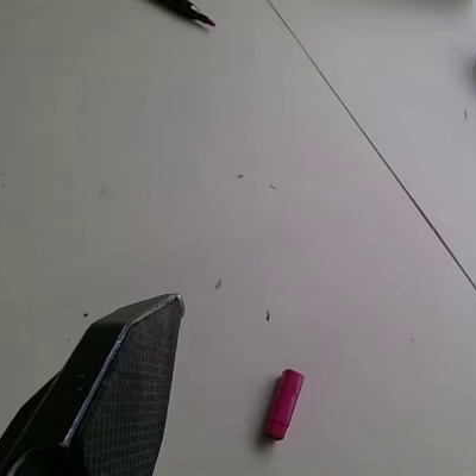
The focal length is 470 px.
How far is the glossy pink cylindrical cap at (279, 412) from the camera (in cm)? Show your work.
Physical size ≈ 3.1 cm
Endpoints: (271, 438), (294, 371)
Size in the image = √((294 − 271)² + (438 − 371)²) = 71 px
Depth = focal length × physical size ÷ size in the image = 470 × 3.1 ÷ 71 = 20.5 cm
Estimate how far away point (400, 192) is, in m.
0.330
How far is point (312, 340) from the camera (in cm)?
24.5
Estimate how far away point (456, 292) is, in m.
0.296
